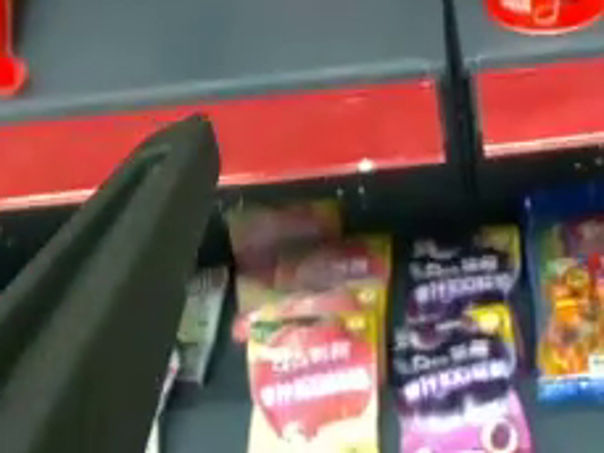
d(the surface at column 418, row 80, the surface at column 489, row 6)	6.0 centimetres.
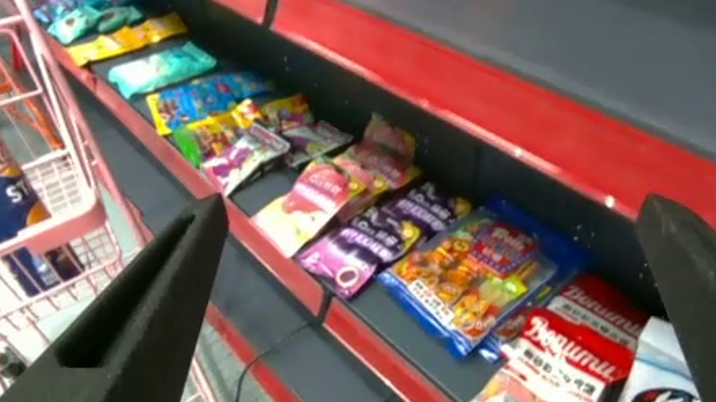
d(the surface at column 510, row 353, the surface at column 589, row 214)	21.9 centimetres.
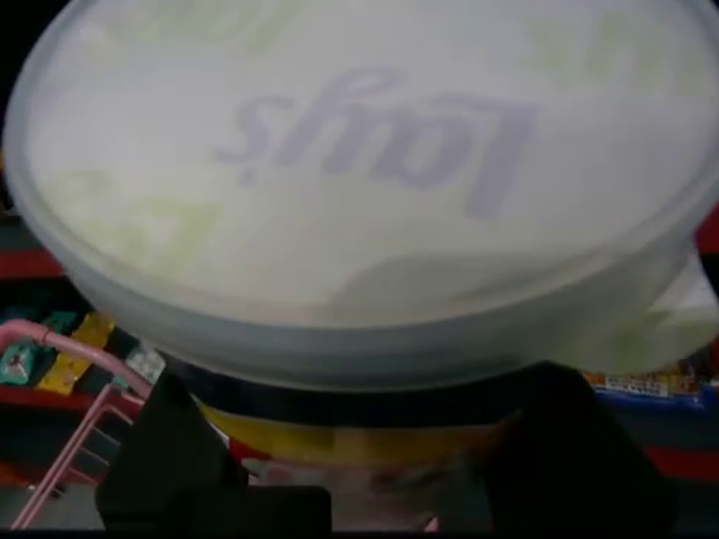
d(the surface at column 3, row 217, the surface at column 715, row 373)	104.8 centimetres.
